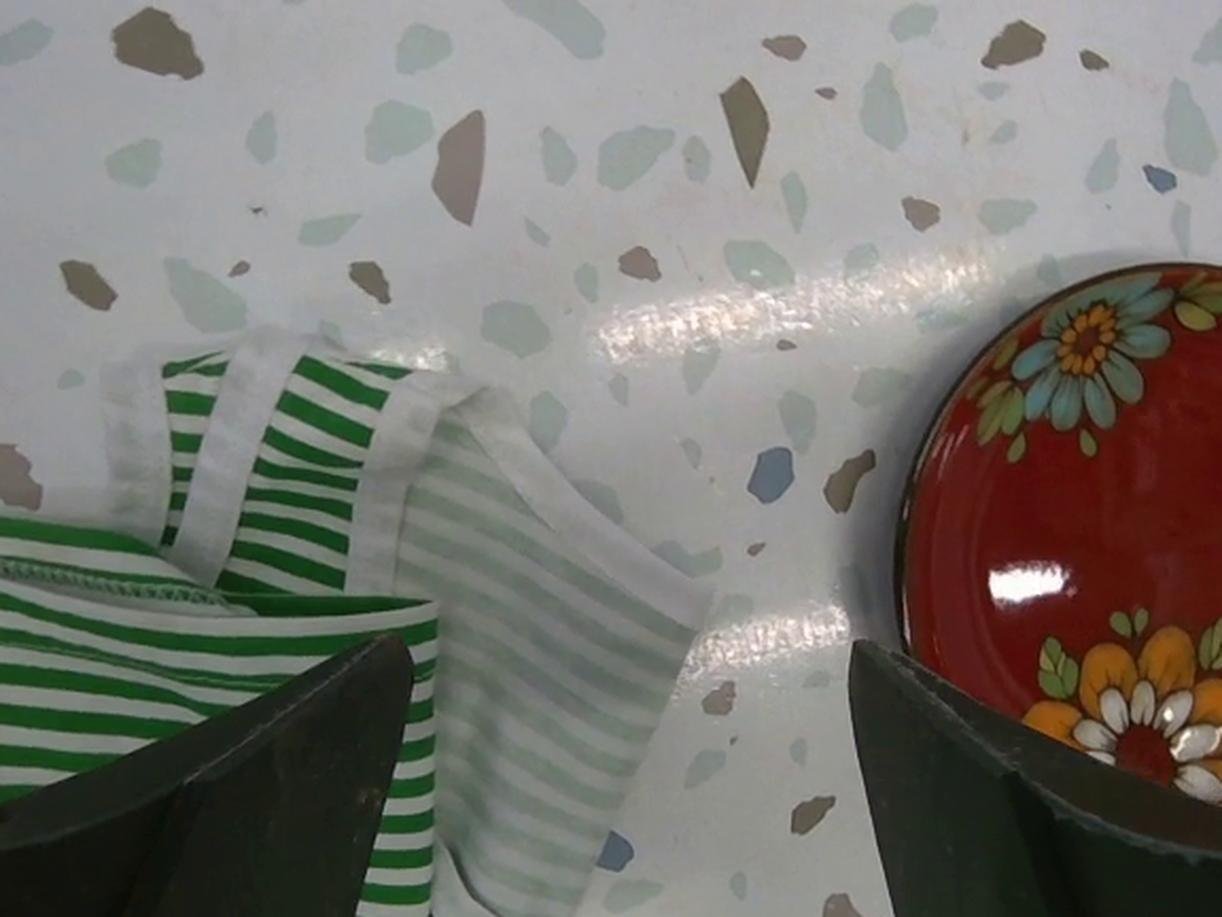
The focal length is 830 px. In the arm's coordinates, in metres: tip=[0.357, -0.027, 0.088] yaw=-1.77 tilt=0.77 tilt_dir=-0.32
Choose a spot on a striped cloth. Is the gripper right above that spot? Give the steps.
Striped cloth: at (302, 576)
Where the gripper would land: (610, 596)
Offset right in the picture ≈ -0.076 m
Offset up in the picture ≈ 0.005 m
Picture right, in the arm's axes = (cos(yaw), sin(yaw)) = (cos(-1.77), sin(-1.77)) = (-0.198, -0.980)
Picture up, in the arm's axes = (-sin(yaw), cos(yaw)) = (0.980, -0.198)
Move = offset right × picture right + offset up × picture up = -0.076 × (-0.198, -0.980) + 0.005 × (0.980, -0.198) = (0.020, 0.073) m
Target = tip + move = (0.357, -0.027) + (0.020, 0.073) = (0.377, 0.046) m
Length of the move = √(0.020² + 0.073²) = 0.076 m
Lined up (within 0.02 m)? 0.076 ≥ 0.02, so no
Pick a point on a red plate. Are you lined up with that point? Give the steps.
Red plate: at (1138, 533)
Where the gripper would land: (610, 596)
Offset right in the picture ≈ 0.153 m
Offset up in the picture ≈ 0.014 m
Picture right, in the arm's axes = (cos(yaw), sin(yaw)) = (cos(-1.77), sin(-1.77)) = (-0.198, -0.980)
Picture up, in the arm's axes = (-sin(yaw), cos(yaw)) = (0.980, -0.198)
Move = offset right × picture right + offset up × picture up = 0.153 × (-0.198, -0.980) + 0.014 × (0.980, -0.198) = (-0.017, -0.153) m
Target = tip + move = (0.357, -0.027) + (-0.017, -0.153) = (0.340, -0.180) m
Length of the move = √((-0.017)² + (-0.153)²) = 0.154 m
Lined up (within 0.02 m)? 0.154 ≥ 0.02, so no
